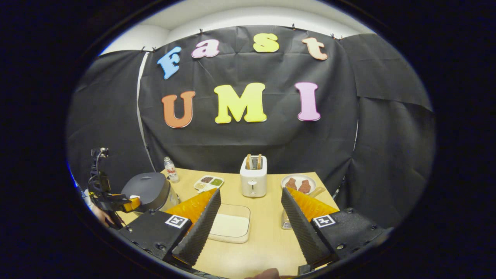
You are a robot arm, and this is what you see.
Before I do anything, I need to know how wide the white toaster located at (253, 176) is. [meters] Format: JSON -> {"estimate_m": 0.118}
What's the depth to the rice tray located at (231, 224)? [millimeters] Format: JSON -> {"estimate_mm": 379}
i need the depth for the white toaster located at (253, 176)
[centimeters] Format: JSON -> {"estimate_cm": 53.8}
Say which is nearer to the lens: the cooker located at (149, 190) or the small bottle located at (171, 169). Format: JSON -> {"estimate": "cooker"}
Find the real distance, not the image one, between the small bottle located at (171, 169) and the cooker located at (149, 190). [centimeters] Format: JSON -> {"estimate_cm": 33.5}
